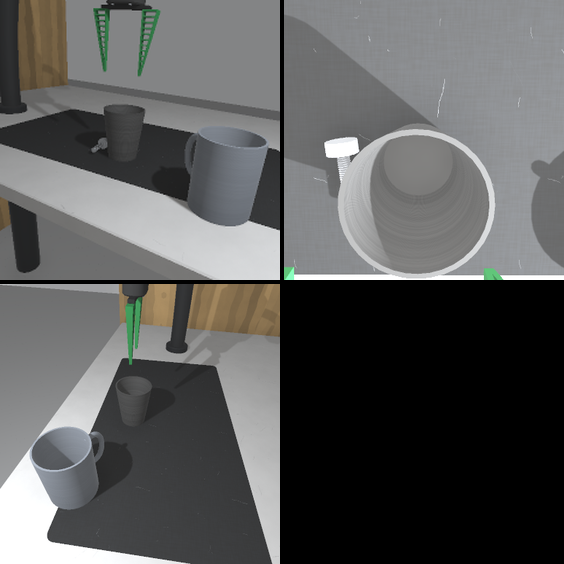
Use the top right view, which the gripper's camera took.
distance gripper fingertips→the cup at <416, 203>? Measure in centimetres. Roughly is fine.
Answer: 15 cm
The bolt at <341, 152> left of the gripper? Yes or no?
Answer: yes
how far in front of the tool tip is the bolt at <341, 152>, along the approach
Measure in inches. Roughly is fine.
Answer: 6 in
